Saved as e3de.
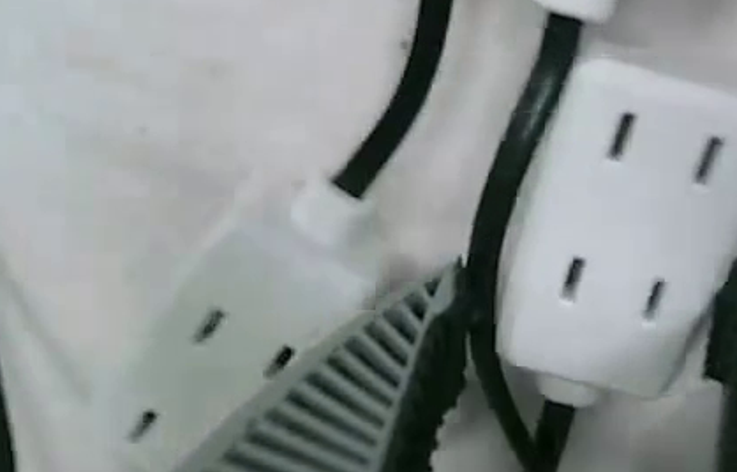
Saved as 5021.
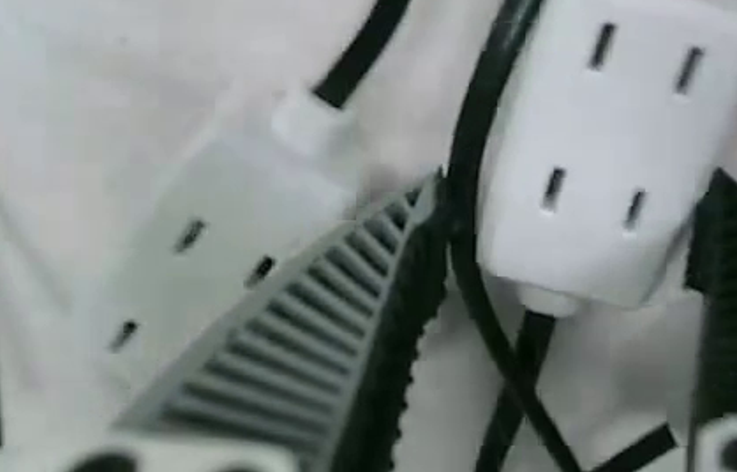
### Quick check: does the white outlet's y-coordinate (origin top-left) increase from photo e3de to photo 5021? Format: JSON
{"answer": "no"}

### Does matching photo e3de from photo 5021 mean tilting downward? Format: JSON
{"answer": "no"}

